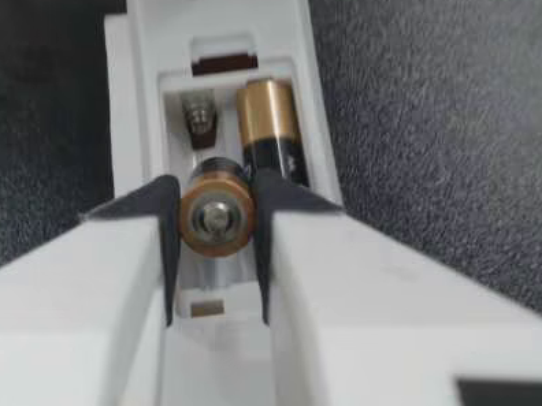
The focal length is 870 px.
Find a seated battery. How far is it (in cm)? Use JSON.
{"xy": [271, 137], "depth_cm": 19.7}
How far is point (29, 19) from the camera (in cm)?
24.9
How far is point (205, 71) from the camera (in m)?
0.208
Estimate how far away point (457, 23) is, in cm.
23.6
